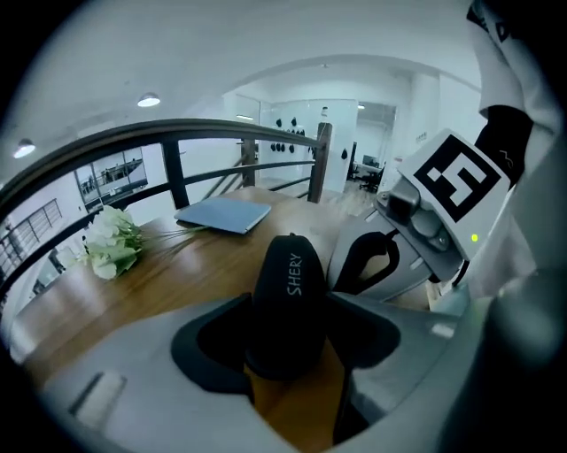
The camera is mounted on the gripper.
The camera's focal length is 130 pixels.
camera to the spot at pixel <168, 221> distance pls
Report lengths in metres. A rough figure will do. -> 0.28 m.
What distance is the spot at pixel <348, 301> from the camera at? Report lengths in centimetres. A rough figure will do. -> 8 cm.
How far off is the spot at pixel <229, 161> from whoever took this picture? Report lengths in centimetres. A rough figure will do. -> 238 cm.
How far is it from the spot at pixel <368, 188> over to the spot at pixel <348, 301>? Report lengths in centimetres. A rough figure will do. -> 513 cm.
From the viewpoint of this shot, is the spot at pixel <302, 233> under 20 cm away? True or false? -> False.
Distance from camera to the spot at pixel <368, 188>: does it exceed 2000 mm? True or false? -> True.
